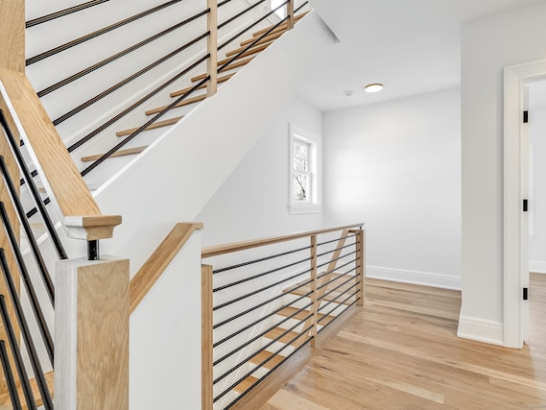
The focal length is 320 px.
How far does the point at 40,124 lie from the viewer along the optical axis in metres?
0.84

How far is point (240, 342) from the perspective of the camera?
3.55 meters

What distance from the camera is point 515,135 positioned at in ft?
7.95

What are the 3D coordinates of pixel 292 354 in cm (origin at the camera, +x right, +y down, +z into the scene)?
(13, 106, 229)

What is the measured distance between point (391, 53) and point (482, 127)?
3.95ft

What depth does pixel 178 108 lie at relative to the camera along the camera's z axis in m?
2.00

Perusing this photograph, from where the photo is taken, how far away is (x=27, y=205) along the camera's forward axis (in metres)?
1.76

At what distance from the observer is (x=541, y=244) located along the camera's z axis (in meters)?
5.06

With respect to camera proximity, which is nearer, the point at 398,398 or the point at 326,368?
the point at 398,398

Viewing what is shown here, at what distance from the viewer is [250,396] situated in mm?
1859

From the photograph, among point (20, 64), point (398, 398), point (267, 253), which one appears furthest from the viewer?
point (267, 253)

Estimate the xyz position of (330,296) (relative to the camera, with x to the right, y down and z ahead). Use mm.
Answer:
(669, 1064, 3772)

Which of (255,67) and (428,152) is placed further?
(428,152)

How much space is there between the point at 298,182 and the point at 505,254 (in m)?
2.84

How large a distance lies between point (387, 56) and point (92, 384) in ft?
11.7

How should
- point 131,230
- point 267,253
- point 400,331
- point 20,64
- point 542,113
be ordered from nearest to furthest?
point 20,64
point 131,230
point 400,331
point 267,253
point 542,113

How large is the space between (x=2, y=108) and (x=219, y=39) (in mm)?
2718

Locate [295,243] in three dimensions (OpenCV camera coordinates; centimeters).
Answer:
(30, 54, 450)

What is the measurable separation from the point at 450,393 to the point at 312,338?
94 centimetres

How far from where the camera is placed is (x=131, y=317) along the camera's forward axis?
3.76ft

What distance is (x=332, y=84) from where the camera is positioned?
4066mm

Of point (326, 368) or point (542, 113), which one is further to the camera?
point (542, 113)

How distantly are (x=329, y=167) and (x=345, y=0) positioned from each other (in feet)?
9.88
